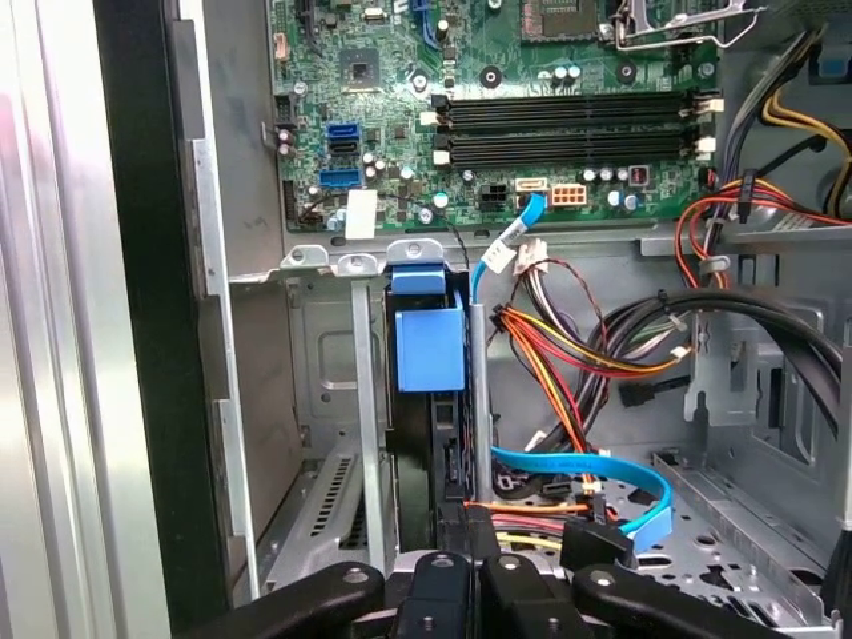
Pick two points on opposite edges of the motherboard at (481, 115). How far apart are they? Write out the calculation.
Actual size ≈ 23.7 cm
Edge pixels: (277, 115), (712, 115)
Size in pixels = 712 - 277 = 435 px
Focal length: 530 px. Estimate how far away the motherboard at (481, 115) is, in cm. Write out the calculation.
Distance = focal length × actual size / size in pixels = 530 × 23.7 / 435 = 28.9 cm
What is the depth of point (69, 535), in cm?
34.9
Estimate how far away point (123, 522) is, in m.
0.349
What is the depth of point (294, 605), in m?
0.095
